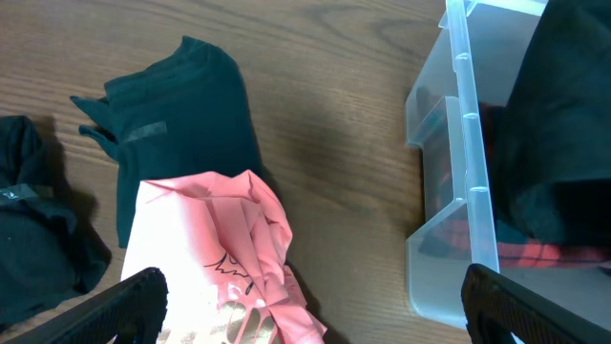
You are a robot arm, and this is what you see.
Could the fingertips reach the dark teal garment at pixel (170, 115) only by traveling more than 4 in in a straight line? Yes or no? -> yes
Which horizontal direction in the frame should the gripper slide to get away from the unpacked pink garment at pixel (213, 235)? -> right
Horizontal direction for moving the container at pixel (468, 75) to the dark teal garment at pixel (170, 115)? (left/right) -> left
In this photo, would you say the container at pixel (468, 75) is down or up from the unpacked pink garment at pixel (213, 235)? -> up
Look at the container at pixel (468, 75). Is the dark teal garment at pixel (170, 115) closer to the camera than that, or farther? -> farther
Would the gripper's fingertips be past the unpacked pink garment at pixel (213, 235) after a 10 in push forward? Yes or no? -> yes
